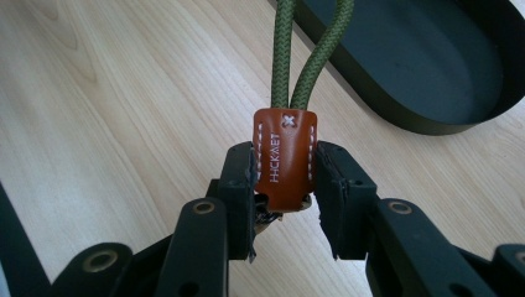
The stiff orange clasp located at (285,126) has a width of 0.021 meters.
